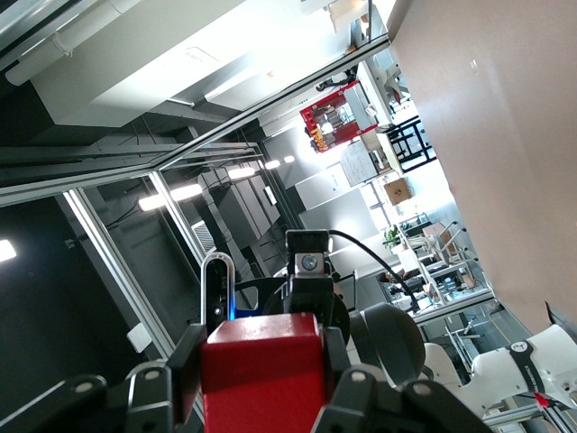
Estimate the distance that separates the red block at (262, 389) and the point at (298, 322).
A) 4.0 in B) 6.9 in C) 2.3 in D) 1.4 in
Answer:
D)
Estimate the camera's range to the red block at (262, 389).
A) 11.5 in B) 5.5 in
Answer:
B)
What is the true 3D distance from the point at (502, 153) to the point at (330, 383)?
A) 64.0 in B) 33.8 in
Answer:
B)
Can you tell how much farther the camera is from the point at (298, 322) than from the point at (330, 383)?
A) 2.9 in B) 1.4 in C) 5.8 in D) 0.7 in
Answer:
B)
